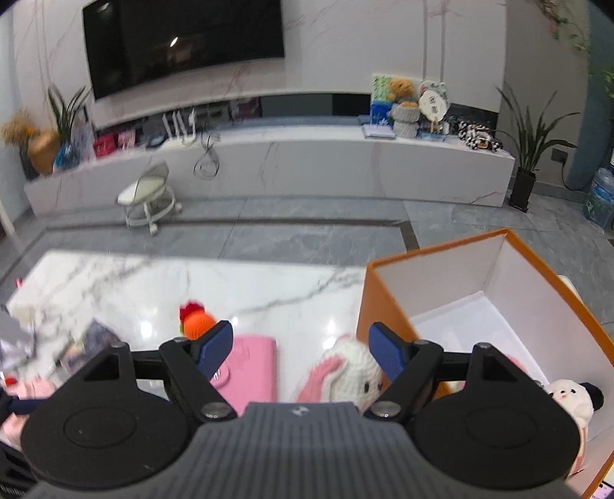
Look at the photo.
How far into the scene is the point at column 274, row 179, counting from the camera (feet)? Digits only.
4.6

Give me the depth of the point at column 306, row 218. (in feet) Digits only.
4.2

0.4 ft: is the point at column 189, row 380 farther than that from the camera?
No.

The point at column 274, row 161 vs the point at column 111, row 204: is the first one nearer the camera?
Yes.

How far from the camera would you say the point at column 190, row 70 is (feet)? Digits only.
3.9

